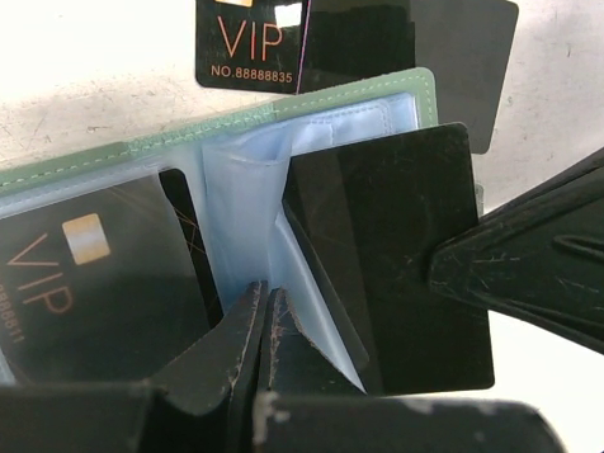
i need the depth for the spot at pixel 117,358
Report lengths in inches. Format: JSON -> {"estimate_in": 4.9}
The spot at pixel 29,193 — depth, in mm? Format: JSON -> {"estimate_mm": 112}
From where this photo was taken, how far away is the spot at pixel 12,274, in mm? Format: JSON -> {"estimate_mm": 111}
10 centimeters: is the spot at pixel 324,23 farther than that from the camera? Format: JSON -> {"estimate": true}
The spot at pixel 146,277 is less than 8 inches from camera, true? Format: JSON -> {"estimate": true}
